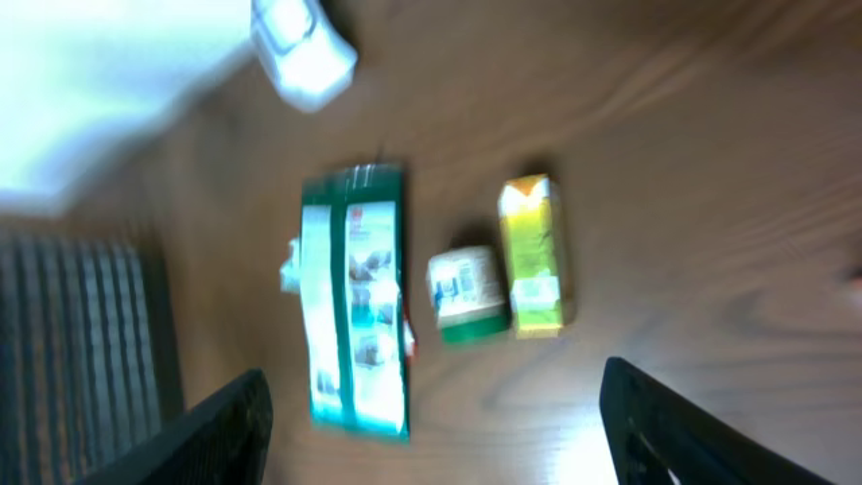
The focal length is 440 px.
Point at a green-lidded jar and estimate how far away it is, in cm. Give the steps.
Pixel: (468, 301)
Edge pixels: (455, 249), (478, 341)
Span in the image = √((478 - 455)² + (341 - 249)²) = 95 px
Real span ≈ 8.5 cm
Distance = focal length × real span / span in the image = 440 × 8.5 / 95 = 39.4 cm
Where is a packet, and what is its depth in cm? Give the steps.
Pixel: (352, 200)
Edge pixels: (348, 169), (358, 432)
Span in the image = √((358 - 348)² + (432 - 169)²) = 263 px
Real span ≈ 30.7 cm
Distance = focal length × real span / span in the image = 440 × 30.7 / 263 = 51.4 cm
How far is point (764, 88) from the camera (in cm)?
34.6
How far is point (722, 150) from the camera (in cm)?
35.8
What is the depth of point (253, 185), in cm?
63.5
